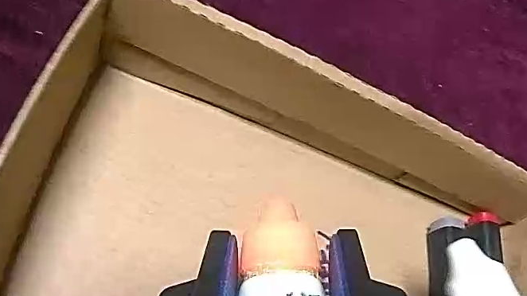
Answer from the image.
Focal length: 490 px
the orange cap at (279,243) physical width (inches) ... 0.7
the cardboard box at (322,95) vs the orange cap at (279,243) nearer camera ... orange cap
